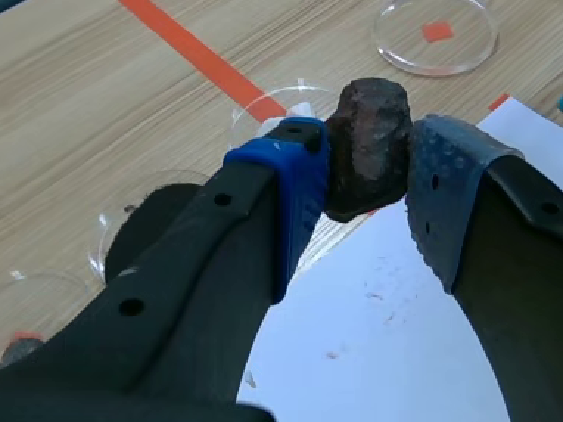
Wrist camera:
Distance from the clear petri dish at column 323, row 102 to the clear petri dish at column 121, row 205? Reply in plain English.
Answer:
About 15.0 cm apart.
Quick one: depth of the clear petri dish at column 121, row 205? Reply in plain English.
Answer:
36.6 cm or so.
